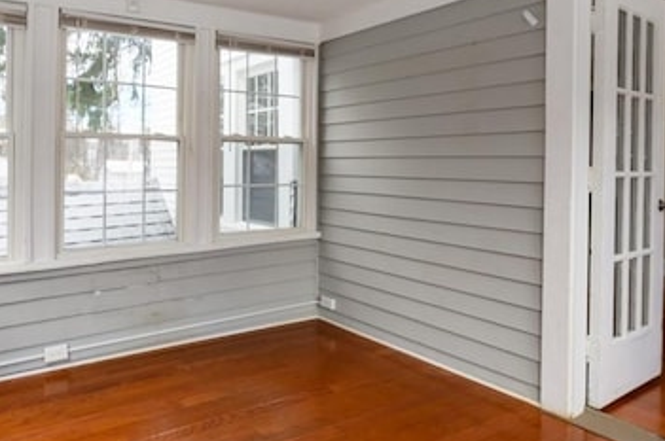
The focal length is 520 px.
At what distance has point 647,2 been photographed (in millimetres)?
3093

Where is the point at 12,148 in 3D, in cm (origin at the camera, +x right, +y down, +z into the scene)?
(-183, -41, 265)

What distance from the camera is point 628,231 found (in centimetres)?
311

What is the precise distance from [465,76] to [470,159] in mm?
489

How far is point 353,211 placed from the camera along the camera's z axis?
397cm

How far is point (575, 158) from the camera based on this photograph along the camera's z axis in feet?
9.20

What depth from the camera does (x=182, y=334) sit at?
3.48 metres

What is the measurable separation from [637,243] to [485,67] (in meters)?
1.22

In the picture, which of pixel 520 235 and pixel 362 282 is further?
pixel 362 282

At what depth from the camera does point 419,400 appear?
9.85ft

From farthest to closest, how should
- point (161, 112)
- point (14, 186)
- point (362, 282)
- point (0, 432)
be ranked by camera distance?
point (362, 282), point (161, 112), point (14, 186), point (0, 432)

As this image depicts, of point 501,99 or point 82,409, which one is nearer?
point 82,409

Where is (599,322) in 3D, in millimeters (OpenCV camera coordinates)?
(1271, 487, 2977)

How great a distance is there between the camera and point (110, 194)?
10.3 feet

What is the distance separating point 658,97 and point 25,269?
3.64 meters

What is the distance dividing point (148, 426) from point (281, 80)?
8.69 ft

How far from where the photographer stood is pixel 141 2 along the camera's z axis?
9.96ft

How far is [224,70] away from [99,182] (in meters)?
1.22

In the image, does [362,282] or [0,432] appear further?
[362,282]

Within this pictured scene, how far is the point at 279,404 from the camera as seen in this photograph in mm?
2783

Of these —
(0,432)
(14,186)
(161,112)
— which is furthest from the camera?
(161,112)

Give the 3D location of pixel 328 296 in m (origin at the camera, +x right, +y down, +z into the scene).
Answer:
(-0.07, 0.58, 4.20)

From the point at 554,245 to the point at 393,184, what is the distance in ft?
3.56
